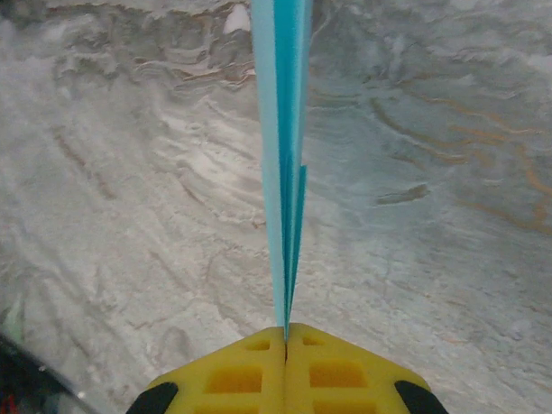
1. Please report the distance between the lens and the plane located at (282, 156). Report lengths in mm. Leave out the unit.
82
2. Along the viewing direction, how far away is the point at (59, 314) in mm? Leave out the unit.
325
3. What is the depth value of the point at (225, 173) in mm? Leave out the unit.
222
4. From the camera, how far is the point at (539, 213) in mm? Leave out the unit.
135
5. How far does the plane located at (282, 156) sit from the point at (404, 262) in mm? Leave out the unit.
106
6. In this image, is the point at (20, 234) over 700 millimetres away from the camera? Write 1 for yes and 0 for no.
0
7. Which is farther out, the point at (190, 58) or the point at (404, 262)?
point at (190, 58)
